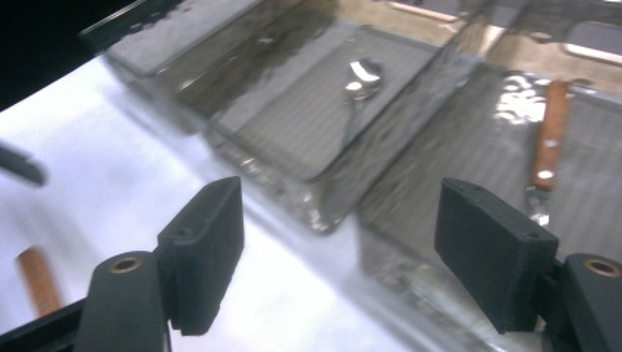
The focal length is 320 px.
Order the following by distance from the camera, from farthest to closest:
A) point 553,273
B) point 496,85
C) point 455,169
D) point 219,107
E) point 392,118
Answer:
point 219,107 → point 496,85 → point 455,169 → point 392,118 → point 553,273

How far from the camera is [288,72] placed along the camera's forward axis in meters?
0.36

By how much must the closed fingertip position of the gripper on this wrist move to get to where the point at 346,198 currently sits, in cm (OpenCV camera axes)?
(1.8, 1.0, 12.4)

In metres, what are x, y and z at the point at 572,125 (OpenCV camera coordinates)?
(0.223, -0.043, 0.269)

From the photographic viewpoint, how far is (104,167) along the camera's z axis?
32.7cm

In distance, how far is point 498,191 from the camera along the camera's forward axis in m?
0.24

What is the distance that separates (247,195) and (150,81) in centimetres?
13.4

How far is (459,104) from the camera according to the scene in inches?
9.40

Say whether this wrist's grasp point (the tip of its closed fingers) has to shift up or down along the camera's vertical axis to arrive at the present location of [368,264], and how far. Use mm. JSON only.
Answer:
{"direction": "down", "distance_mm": 54}

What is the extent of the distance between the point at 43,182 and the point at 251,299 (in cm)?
17.6

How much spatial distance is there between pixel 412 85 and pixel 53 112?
1.410 feet

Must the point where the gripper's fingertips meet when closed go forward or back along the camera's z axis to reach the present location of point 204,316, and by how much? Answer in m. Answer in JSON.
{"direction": "back", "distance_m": 0.043}

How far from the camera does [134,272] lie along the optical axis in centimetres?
6.1

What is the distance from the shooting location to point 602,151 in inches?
9.86

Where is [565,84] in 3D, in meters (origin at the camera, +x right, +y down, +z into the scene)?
(0.206, -0.074, 0.255)

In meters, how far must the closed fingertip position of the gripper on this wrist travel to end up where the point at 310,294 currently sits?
0.14

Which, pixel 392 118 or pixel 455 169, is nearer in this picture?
pixel 392 118

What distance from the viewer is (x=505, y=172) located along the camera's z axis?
0.830ft

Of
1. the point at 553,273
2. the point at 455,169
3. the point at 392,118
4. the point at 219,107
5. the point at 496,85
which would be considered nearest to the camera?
the point at 553,273

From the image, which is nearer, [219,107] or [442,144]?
[442,144]

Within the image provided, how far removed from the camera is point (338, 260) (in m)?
0.23

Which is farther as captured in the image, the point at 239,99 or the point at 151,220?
the point at 239,99

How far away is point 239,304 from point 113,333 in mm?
193

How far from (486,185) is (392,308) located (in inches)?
4.82

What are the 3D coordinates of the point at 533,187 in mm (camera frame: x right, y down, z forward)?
(167, 8, 237)

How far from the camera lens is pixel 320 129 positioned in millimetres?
310

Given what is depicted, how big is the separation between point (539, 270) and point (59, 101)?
1.698ft
